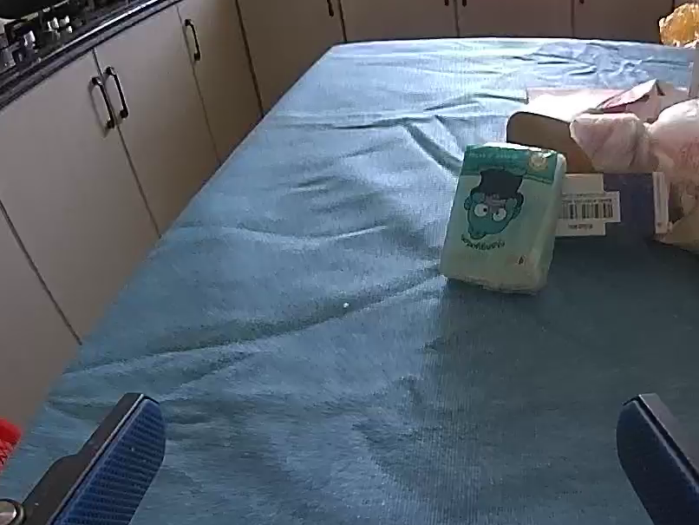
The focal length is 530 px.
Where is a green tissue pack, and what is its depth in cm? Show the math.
Pixel: (499, 219)
Edges: (489, 289), (518, 145)
Size in pixels = sqrt((518 - 489)^2 + (289 - 145)^2) = 147 px
Actual size: about 7.8 cm
Distance = focal length * actual size / size in pixels = 530 * 7.8 / 147 = 28.1 cm
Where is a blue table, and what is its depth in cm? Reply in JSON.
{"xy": [397, 448], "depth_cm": 21.5}
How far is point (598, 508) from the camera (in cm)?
17.8
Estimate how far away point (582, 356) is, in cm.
24.3
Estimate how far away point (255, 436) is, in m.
0.22
